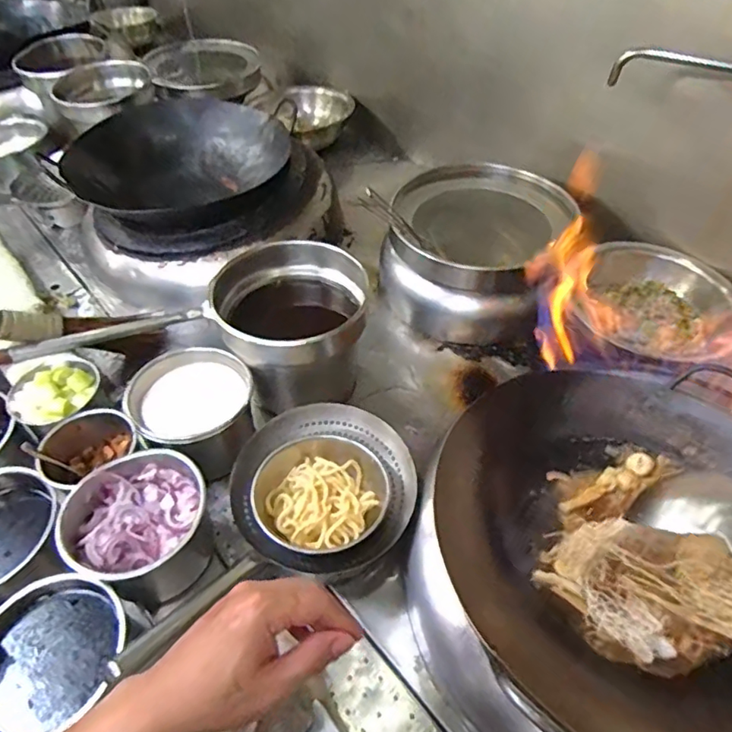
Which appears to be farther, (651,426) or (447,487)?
(651,426)

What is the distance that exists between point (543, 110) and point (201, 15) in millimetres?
1309

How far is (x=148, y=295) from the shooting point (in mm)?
1041

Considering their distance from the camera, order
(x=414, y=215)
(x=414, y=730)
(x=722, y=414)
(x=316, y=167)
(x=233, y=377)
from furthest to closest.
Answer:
(x=316, y=167) > (x=414, y=215) > (x=233, y=377) > (x=722, y=414) > (x=414, y=730)

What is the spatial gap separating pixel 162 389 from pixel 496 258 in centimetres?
66.9

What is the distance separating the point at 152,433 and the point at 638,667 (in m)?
0.626

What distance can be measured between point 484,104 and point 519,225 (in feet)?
1.278

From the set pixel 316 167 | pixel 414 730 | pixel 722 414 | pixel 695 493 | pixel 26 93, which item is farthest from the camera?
pixel 26 93

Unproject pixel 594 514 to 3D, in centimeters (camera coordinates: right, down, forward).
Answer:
(27.2, 17.7, 64.2)

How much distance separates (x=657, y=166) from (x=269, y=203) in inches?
27.62

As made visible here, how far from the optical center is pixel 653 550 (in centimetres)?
60.4

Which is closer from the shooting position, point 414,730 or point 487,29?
point 414,730

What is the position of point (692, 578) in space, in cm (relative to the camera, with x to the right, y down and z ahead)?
(35.0, 22.7, 57.7)

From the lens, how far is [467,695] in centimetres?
62.3

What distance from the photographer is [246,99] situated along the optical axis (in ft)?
4.578

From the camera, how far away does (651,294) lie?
0.978 meters

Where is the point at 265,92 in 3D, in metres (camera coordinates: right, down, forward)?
(-0.264, -0.718, 1.413)

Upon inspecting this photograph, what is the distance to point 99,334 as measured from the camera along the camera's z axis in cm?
88.1

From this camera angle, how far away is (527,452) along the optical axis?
2.219 ft

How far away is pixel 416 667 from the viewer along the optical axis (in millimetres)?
637

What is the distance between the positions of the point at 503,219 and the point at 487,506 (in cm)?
61.8

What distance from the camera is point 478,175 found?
1012 millimetres

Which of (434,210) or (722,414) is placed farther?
(434,210)
